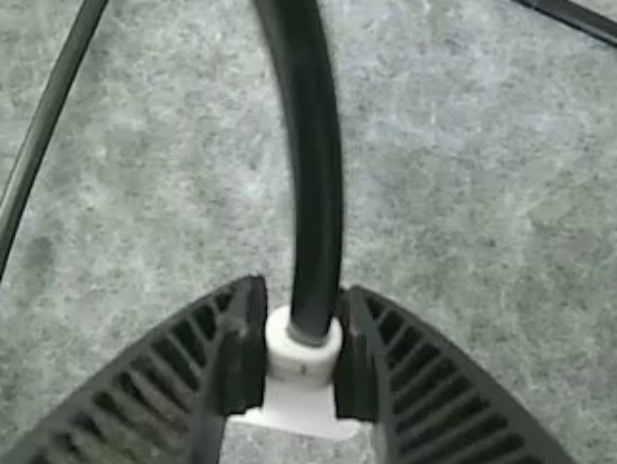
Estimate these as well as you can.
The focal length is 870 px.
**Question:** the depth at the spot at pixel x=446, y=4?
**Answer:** 209 mm

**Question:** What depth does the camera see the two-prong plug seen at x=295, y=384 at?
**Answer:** 129 mm

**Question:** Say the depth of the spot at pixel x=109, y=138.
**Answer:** 214 mm

